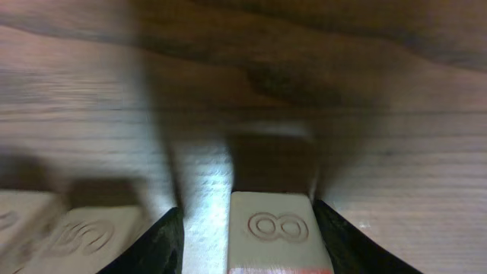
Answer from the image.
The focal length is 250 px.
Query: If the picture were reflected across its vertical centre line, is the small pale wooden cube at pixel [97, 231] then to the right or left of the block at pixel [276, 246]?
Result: Right.
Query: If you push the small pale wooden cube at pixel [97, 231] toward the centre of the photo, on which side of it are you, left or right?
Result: Left.
